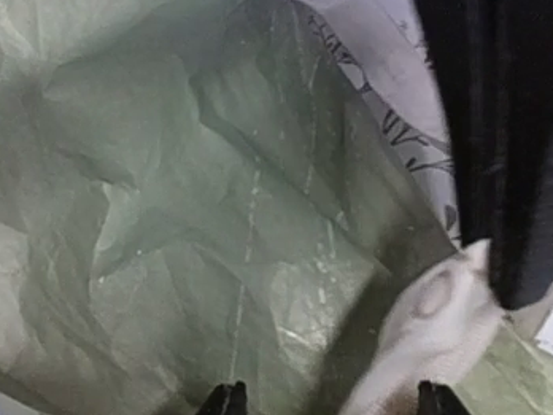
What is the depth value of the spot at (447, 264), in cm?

9.4 cm

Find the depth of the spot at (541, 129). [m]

0.073 m

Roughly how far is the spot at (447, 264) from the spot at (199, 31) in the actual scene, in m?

0.118 m

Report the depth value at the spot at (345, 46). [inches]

9.3 in

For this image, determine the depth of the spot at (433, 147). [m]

0.203 m

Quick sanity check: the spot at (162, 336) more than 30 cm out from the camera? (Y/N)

N

